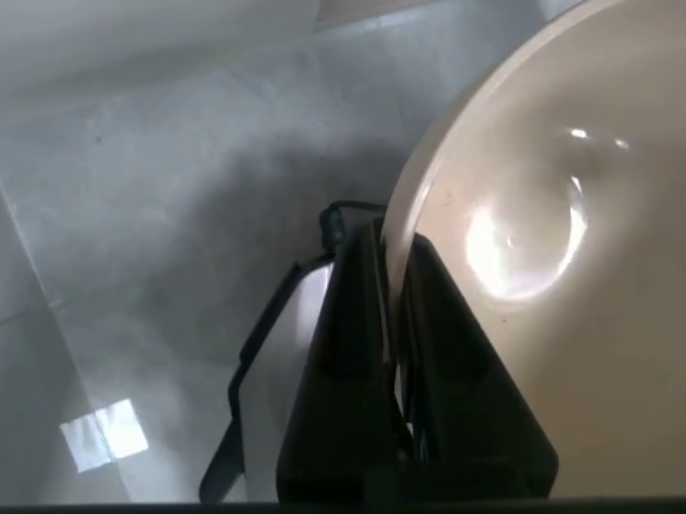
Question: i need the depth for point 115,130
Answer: 61.5 cm

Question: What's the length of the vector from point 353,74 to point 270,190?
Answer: 19.7 cm

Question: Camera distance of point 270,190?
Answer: 66.0 cm

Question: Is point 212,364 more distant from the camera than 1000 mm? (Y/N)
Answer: N

